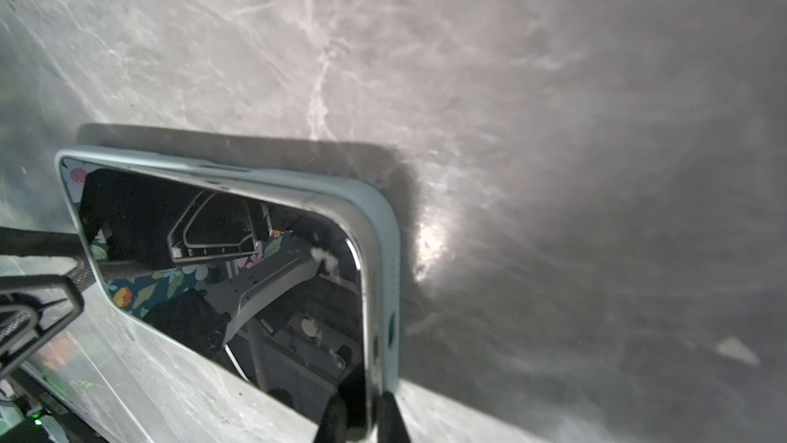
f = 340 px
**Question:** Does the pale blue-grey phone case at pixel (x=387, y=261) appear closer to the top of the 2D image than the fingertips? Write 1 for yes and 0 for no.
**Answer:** 1

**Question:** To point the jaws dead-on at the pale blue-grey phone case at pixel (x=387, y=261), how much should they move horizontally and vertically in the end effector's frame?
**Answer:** right 0.9 centimeters, up 4.1 centimeters

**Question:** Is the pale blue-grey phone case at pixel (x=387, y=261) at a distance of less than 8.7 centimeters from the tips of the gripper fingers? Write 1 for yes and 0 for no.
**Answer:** 1

